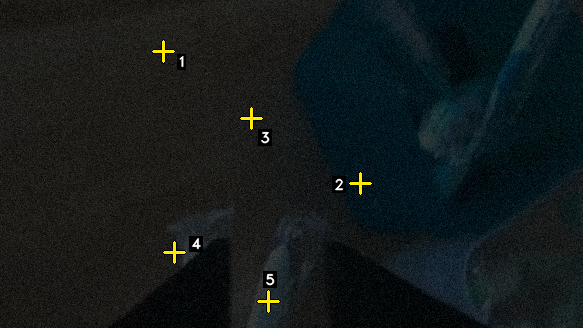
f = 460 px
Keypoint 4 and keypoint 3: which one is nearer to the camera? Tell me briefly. I'd say keypoint 4.
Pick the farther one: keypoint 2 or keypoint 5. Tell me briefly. keypoint 2
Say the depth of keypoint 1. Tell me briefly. 221 mm.
